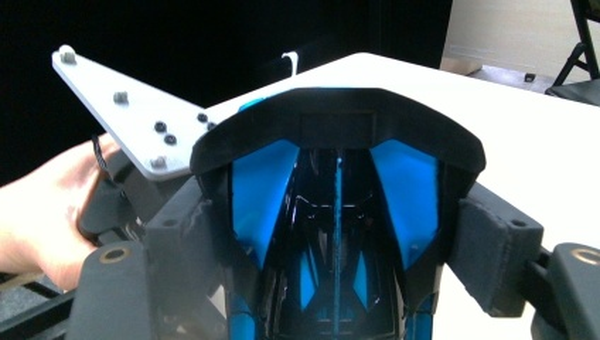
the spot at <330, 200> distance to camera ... 3.2in
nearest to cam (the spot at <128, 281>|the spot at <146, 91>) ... The spot at <128, 281>
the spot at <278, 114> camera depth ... 2.6in
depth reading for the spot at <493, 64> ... 64.5in
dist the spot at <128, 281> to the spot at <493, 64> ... 78.7in
